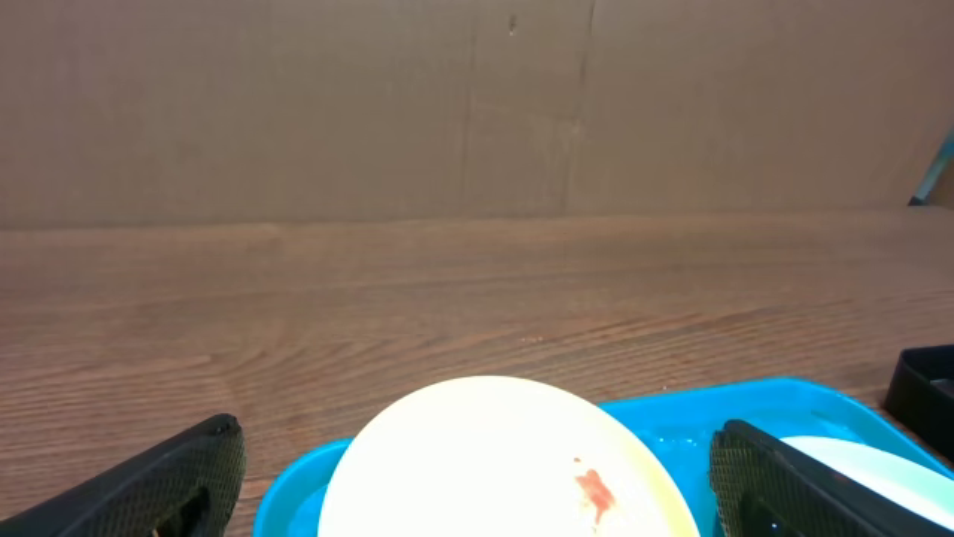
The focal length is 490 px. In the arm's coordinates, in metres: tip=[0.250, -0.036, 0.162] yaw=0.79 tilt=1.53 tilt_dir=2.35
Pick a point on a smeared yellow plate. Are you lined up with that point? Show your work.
Smeared yellow plate: at (492, 457)
Spot straight below the gripper: below the picture
Offset right in the picture ≈ 0.023 m
Offset up in the picture ≈ 0.133 m
Picture right, in the arm's axes = (cos(yaw), sin(yaw)) = (cos(0.79), sin(0.79)) = (0.704, 0.710)
Picture up, in the arm's axes = (-sin(yaw), cos(yaw)) = (-0.710, 0.704)
Move = offset right × picture right + offset up × picture up = 0.023 × (0.704, 0.710) + 0.133 × (-0.710, 0.704) = (-0.078, 0.110) m
New position = tip + move = (0.250, -0.036) + (-0.078, 0.110) = (0.172, 0.074) m
Length of the move = √((-0.078)² + 0.110²) = 0.135 m
Lined up (within 0.02 m)? 0.135 ≥ 0.02, so no
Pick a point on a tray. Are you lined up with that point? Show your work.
Tray: at (790, 407)
Spot straight below the gripper: below the picture
Offset right in the picture ≈ 0.251 m
Offset up in the picture ≈ 0.201 m
Picture right, in the arm's axes = (cos(yaw), sin(yaw)) = (cos(0.79), sin(0.79)) = (0.704, 0.710)
Picture up, in the arm's axes = (-sin(yaw), cos(yaw)) = (-0.710, 0.704)
Move = offset right × picture right + offset up × picture up = 0.251 × (0.704, 0.710) + 0.201 × (-0.710, 0.704) = (0.034, 0.320) m
New position = tip + move = (0.250, -0.036) + (0.034, 0.320) = (0.284, 0.284) m
Length of the move = √(0.034² + 0.320²) = 0.322 m
Lined up (within 0.02 m)? 0.322 ≥ 0.02, so no
